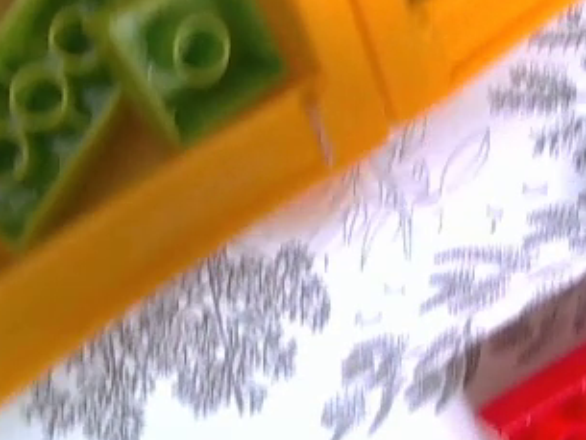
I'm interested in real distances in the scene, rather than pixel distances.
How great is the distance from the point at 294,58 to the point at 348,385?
8.9 cm

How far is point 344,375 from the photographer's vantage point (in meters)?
0.199

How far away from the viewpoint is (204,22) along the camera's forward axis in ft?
0.515

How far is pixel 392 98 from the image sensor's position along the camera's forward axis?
16.1 centimetres

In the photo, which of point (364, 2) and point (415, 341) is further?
point (415, 341)

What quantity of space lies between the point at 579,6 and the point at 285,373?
130 mm

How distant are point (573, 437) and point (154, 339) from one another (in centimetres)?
10.6

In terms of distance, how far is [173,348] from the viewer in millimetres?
196

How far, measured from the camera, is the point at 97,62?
0.171 meters

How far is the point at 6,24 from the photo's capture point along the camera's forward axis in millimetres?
169

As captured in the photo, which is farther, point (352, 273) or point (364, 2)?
point (352, 273)

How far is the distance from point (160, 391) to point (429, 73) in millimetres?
104

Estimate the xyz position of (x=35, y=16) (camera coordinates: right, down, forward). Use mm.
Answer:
(-60, -48, 173)

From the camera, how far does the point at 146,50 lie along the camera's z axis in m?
0.157

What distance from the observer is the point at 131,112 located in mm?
179

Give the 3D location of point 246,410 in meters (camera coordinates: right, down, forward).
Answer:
(-0.012, 0.048, 0.197)

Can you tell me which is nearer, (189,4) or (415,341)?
(189,4)

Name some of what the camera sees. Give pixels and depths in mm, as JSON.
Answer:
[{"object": "table", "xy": [271, 333], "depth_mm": 198}, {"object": "lime-brick bin", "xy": [137, 246], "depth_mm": 156}]
